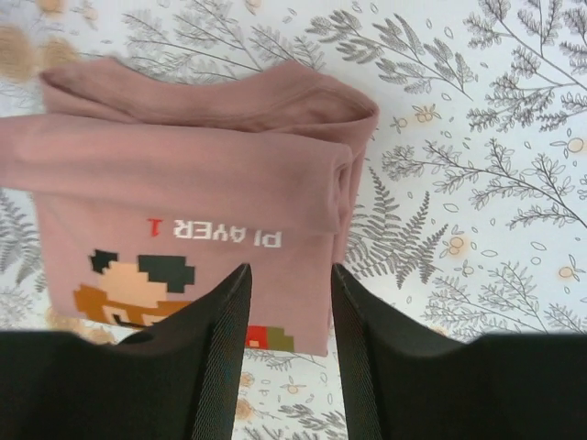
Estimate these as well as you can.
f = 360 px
1. State the distance between the gripper fingertips and the pink cloth seen at 166,185.
A. 109 mm B. 58 mm C. 205 mm
A. 109 mm
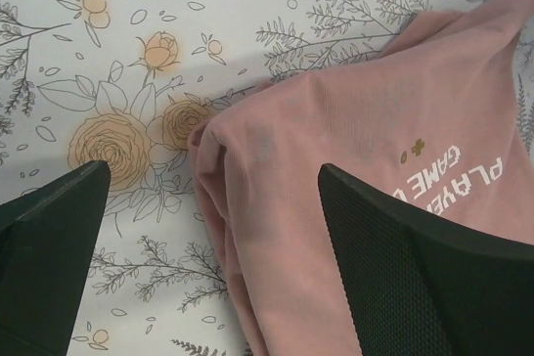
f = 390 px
2. State the distance between the gripper fingertips and the pink cloth seen at 416,120.
A. 64 mm B. 141 mm C. 309 mm D. 677 mm
B. 141 mm
